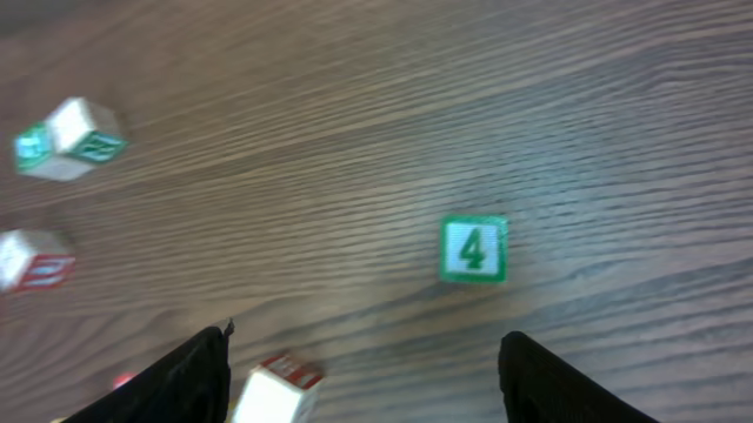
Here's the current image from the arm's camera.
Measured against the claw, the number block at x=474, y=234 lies right.
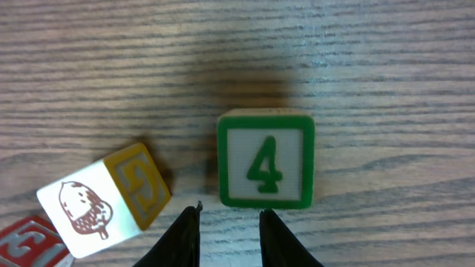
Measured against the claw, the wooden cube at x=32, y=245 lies left.
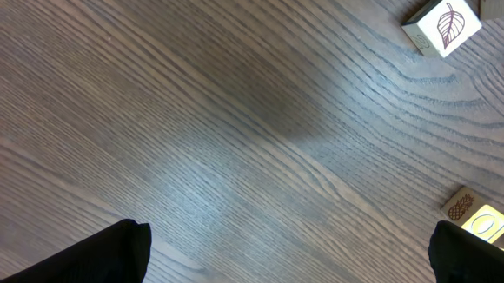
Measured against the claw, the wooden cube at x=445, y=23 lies right.
